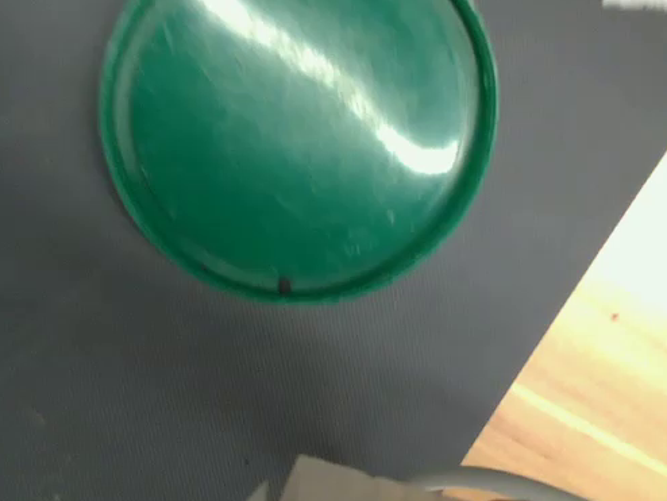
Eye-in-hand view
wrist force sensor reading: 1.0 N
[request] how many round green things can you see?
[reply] just one
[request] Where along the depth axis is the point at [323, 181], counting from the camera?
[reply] approx. 191 millimetres
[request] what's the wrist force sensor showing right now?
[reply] it's showing 1.0 N.
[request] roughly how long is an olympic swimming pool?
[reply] 50 metres
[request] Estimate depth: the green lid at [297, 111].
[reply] approx. 187 millimetres
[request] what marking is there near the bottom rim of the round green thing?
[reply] a small dark spot
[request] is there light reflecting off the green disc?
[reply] yes, there's a bright streak of glare across it.
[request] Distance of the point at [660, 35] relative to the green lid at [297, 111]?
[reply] approx. 87 millimetres
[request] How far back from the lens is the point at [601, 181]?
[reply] approx. 200 millimetres
